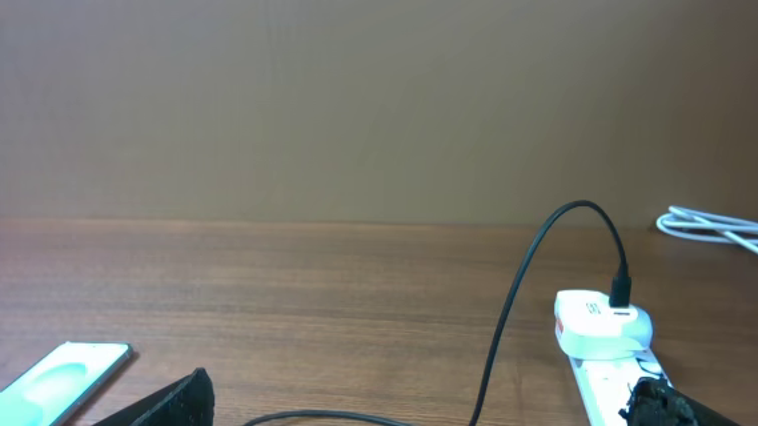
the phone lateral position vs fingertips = Left 290 mm
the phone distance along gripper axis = 175 mm
